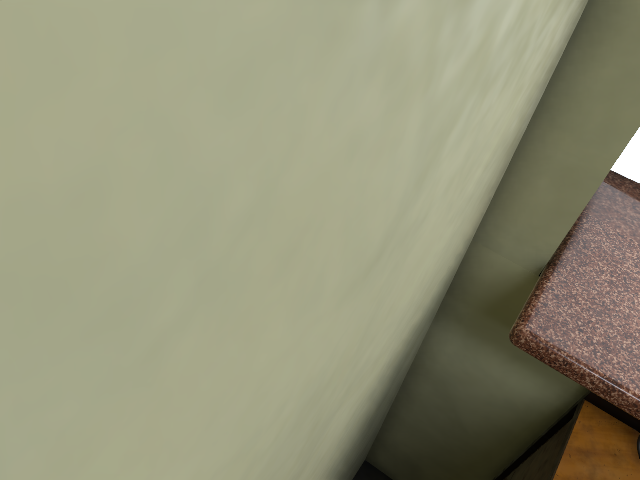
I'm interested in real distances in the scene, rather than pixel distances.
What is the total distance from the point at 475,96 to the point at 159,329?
242 millimetres

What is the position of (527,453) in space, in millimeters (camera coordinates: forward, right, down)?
(1041, 374, 385)

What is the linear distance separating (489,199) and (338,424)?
0.34 m

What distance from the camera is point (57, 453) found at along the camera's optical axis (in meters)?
0.13

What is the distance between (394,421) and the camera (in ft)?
4.24

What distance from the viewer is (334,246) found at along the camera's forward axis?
0.766ft

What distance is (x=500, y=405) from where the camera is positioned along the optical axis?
3.343 feet

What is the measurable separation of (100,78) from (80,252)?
0.03m

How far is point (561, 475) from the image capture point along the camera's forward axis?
78.5 centimetres

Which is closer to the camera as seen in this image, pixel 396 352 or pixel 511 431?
pixel 396 352

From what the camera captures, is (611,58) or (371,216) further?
(611,58)

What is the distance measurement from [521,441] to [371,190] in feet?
3.16

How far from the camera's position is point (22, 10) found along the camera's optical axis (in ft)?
0.22

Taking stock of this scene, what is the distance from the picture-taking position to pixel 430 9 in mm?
187

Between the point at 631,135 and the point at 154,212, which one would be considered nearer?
the point at 154,212

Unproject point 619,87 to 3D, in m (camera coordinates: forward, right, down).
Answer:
(0.569, 0.295, -0.150)

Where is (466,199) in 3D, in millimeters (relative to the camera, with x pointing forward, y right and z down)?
(523, 133, -37)

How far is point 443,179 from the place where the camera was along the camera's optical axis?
0.37 meters

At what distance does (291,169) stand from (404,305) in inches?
15.53

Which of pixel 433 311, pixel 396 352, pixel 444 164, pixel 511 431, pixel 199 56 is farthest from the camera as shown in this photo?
pixel 511 431

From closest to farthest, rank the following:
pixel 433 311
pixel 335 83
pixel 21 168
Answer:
1. pixel 21 168
2. pixel 335 83
3. pixel 433 311

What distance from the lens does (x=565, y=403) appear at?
0.91 m

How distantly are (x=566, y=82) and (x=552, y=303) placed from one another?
26.8 centimetres
